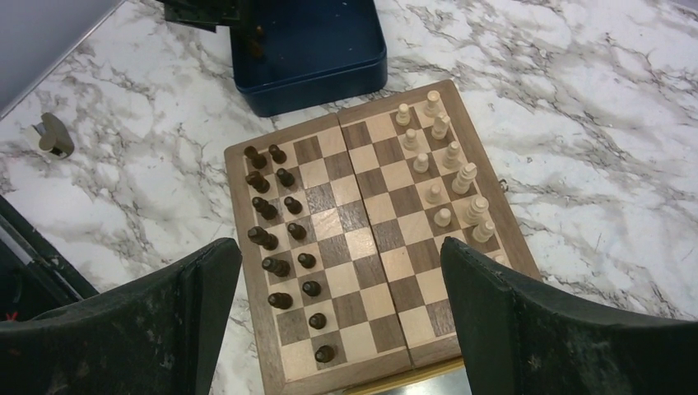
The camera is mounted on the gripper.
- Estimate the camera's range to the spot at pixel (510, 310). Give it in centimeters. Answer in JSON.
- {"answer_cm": 8.3}
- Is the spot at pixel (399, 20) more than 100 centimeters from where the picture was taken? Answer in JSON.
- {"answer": false}
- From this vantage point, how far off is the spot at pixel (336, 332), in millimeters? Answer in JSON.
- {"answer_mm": 350}
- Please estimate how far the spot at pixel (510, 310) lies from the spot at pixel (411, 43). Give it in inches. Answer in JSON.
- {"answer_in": 18.1}
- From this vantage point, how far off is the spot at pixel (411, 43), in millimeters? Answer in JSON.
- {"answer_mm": 476}
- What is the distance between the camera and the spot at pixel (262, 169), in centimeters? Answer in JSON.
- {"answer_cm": 41.6}
